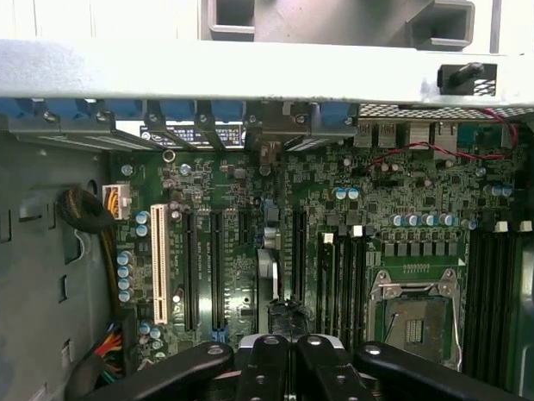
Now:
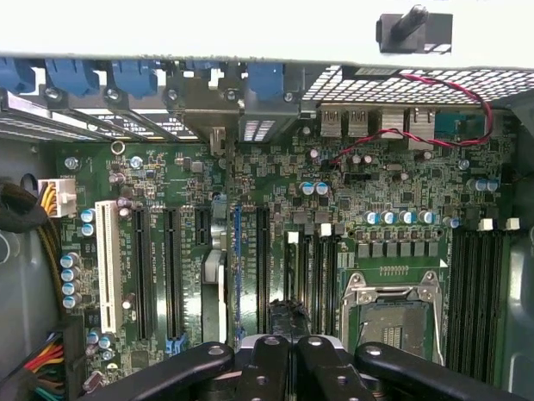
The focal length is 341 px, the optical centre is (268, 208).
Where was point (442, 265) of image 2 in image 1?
[460, 263]
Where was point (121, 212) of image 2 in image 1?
[173, 214]
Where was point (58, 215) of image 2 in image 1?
[120, 217]
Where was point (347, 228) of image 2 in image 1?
[374, 230]
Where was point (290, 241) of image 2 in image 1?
[325, 241]
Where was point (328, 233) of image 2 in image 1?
[360, 234]
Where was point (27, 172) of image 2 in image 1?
[91, 178]
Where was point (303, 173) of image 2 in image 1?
[335, 180]
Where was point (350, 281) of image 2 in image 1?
[377, 278]
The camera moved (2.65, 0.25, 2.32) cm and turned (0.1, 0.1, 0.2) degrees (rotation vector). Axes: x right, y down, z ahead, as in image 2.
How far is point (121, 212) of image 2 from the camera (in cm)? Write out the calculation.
Same point in image 1: (173, 214)
Lens distortion: small
Corrected for the turn = (173, 214) rotated by (-0.1, -0.1, -0.2) degrees = (172, 215)
Disparity in x = 172 − 121 = 51 px
Pixels from centre = 172 − 268 = -96 px
Depth = (focal length × move right − pixels from centre × move ahead) ÷ disparity = (341 × 2.65 − (-96) × 2.32) ÷ 51 = (903.65 − (-222.72)) ÷ 51 = 1126.37 ÷ 51 = 22.1 cm
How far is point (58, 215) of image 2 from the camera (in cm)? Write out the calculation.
Same point in image 1: (120, 217)
Lens distortion: small
Corrected for the turn = (120, 217) rotated by (-0.1, -0.1, -0.2) degrees = (119, 218)
Disparity in x = 119 − 58 = 61 px
Pixels from centre = 119 − 268 = -149 px
Depth = (focal length × move right − pixels from centre × move ahead) ÷ disparity = (341 × 2.65 − (-149) × 2.32) ÷ 61 = (903.65 − (-345.68)) ÷ 61 = 1249.33 ÷ 61 = 20.5 cm
